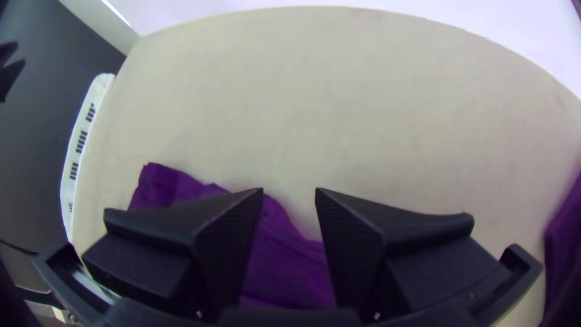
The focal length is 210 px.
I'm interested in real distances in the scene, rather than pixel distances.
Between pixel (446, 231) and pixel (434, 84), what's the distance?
roughly 164 mm
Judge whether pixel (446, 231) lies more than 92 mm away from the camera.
no
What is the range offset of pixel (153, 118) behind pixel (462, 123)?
roughly 125 mm
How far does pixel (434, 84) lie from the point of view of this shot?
roughly 152 mm
